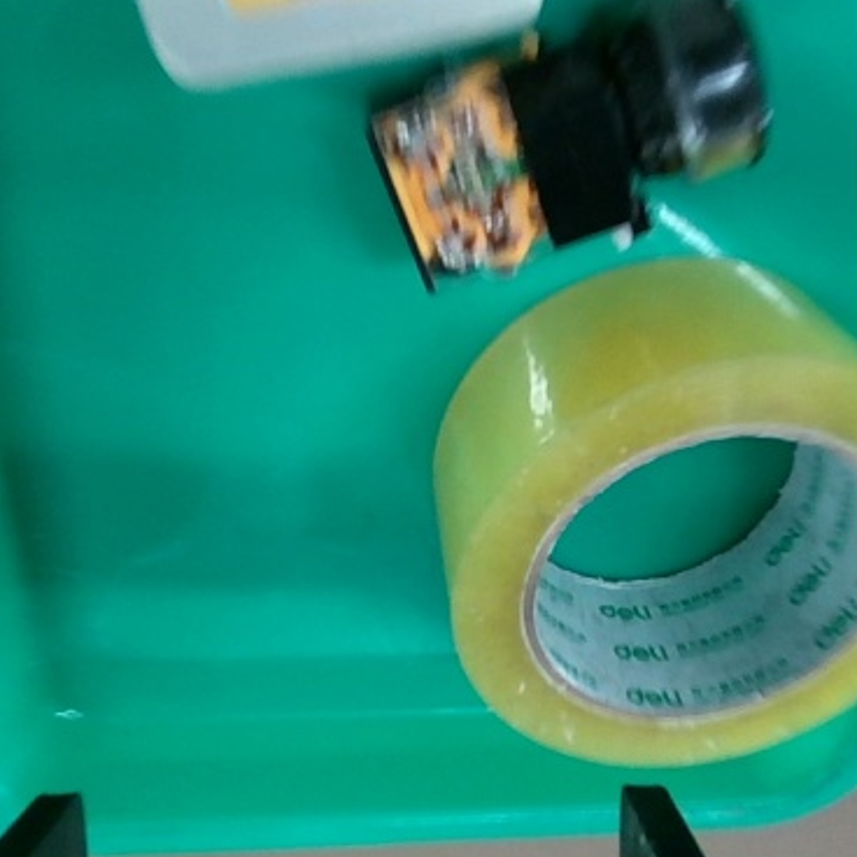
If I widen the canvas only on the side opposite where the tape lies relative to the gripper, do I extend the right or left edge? left
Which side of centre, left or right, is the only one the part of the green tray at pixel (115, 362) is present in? left
